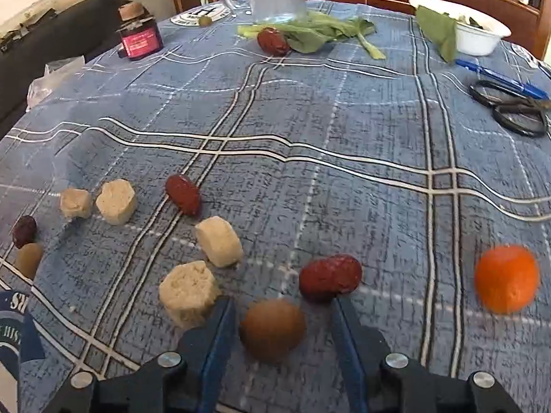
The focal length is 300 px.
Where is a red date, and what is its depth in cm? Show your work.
Position in the image: (331, 277)
Endpoints: (299, 286), (362, 271)
Size in pixels = sqrt((362 - 299)^2 + (286 - 271)^2) = 65 px
Physical size: about 2.8 cm
Depth = focal length * physical size / size in pixels = 300 * 2.8 / 65 = 12.9 cm
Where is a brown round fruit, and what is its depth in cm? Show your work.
Position in the image: (272, 330)
Endpoints: (244, 316), (300, 342)
Size in pixels = sqrt((300 - 244)^2 + (342 - 316)^2) = 62 px
Physical size: about 2.4 cm
Depth = focal length * physical size / size in pixels = 300 * 2.4 / 62 = 11.6 cm
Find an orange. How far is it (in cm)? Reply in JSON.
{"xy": [507, 278], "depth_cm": 10.1}
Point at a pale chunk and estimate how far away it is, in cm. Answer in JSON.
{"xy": [188, 293], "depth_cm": 11.2}
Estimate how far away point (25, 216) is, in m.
0.167
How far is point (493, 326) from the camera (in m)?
0.112
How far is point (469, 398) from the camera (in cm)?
5.9
